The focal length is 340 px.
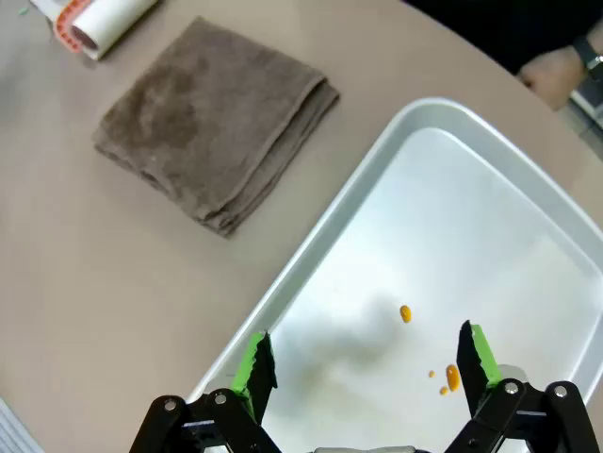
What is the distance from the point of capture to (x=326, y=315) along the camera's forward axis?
0.241 metres

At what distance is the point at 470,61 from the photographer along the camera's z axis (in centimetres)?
27.7

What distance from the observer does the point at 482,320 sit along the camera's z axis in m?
0.237

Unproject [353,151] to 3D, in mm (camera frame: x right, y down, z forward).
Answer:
(45, -67, 262)

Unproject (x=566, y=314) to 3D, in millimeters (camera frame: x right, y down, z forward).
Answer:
(241, 69, 234)

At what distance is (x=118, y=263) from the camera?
0.823 ft

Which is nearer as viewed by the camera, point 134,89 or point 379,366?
point 379,366

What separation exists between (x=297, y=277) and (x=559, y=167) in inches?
10.64

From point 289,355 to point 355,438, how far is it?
8.3 cm

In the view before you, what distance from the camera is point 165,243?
253 millimetres

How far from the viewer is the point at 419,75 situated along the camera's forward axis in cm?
27.4

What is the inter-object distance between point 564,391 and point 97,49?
0.415 meters

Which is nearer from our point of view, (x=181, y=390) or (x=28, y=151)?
(x=181, y=390)

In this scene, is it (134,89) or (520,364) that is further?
(134,89)

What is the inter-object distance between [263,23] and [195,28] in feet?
0.214

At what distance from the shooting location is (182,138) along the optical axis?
0.254 metres

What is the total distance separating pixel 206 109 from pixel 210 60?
51 millimetres

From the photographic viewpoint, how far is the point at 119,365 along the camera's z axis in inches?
9.33

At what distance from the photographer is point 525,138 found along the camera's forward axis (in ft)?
0.861

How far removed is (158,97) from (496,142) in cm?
28.5

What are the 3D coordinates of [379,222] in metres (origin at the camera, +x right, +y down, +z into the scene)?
(0.062, -0.011, 0.251)
